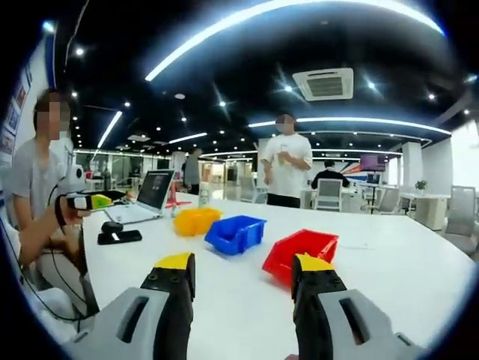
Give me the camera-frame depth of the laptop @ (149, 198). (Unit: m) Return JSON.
{"result_m": 0.78}

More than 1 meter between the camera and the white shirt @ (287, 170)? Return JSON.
{"result": true}

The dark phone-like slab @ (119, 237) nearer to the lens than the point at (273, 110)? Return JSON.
{"result": true}

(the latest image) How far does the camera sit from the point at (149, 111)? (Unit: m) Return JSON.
{"result_m": 3.36}

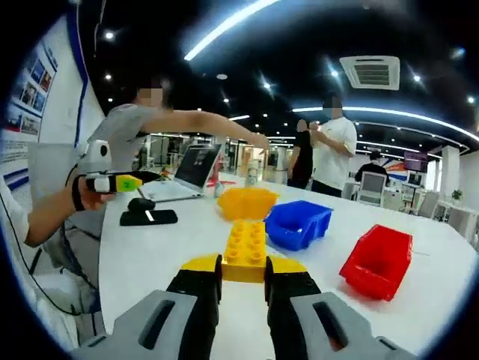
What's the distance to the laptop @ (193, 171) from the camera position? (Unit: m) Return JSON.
{"result_m": 0.77}

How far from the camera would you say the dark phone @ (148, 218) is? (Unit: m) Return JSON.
{"result_m": 0.36}

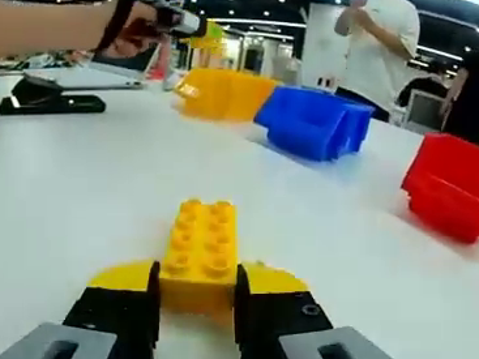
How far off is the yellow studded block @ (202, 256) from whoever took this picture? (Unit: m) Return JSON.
{"result_m": 0.11}

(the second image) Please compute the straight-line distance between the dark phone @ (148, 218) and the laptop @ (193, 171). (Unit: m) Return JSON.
{"result_m": 0.43}

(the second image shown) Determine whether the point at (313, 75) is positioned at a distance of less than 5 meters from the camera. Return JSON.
{"result": true}

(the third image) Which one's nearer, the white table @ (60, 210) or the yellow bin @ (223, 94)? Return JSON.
{"result": "white table"}

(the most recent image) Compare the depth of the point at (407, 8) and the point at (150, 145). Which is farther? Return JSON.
{"result": "point at (407, 8)"}

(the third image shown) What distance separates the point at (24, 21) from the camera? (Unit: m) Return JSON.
{"result_m": 0.20}

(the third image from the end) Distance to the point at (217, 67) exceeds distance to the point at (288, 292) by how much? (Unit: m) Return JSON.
{"result_m": 1.84}

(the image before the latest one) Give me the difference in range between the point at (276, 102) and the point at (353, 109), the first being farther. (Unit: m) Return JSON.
{"result_m": 0.98}

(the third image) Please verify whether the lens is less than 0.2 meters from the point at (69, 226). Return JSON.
{"result": true}

